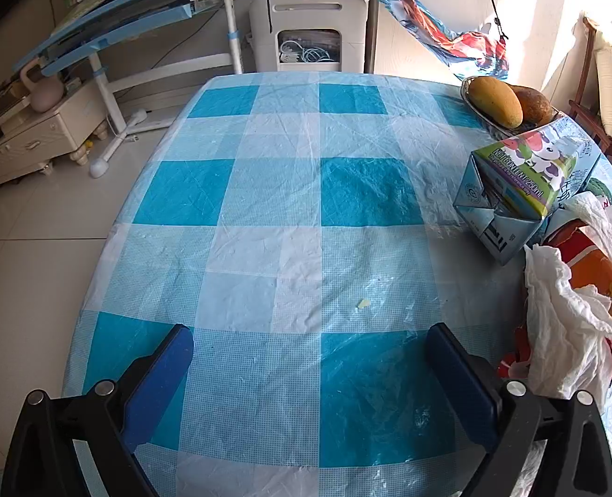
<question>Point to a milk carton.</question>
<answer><520, 191></answer>
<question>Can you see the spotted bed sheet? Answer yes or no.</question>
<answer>No.</answer>
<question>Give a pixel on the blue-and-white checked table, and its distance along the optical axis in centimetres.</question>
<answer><264, 205>, 16 cm</answer>
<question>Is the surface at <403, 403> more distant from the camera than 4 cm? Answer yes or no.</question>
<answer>Yes.</answer>
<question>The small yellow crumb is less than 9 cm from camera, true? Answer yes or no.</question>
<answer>No.</answer>
